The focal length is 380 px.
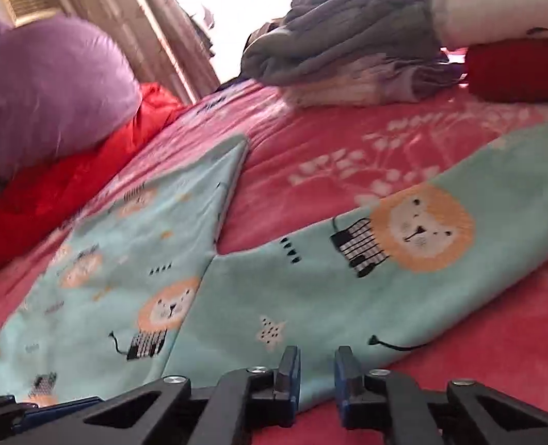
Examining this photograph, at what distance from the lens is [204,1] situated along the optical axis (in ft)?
9.301

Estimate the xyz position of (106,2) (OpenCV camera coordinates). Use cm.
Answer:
(-98.7, -127.9, 179.1)

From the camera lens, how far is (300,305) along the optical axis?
183mm

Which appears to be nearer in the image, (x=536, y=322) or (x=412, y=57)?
(x=536, y=322)

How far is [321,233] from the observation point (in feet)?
0.697

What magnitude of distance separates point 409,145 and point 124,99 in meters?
0.761

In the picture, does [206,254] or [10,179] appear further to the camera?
[10,179]

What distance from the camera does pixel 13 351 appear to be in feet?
1.076

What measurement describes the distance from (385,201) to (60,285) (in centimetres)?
36.1

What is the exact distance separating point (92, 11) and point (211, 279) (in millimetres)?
2331

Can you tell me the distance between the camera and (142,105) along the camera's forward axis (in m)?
0.914

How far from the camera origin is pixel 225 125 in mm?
546

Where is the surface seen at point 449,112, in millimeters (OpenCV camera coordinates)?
(133, -89, 267)

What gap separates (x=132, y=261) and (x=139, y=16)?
2.055 meters

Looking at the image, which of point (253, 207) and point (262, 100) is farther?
point (262, 100)

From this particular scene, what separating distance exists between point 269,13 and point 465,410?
350.8cm

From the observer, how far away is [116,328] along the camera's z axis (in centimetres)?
25.5

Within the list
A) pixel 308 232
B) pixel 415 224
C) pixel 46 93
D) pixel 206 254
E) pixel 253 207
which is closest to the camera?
pixel 415 224

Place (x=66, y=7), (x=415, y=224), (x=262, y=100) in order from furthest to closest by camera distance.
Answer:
(x=66, y=7), (x=262, y=100), (x=415, y=224)

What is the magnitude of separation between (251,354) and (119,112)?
78.9 centimetres

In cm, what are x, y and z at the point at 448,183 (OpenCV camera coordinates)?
(9.2, -2.2, 19.0)

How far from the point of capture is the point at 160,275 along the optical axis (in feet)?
0.906

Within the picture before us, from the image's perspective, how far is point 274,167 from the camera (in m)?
0.330
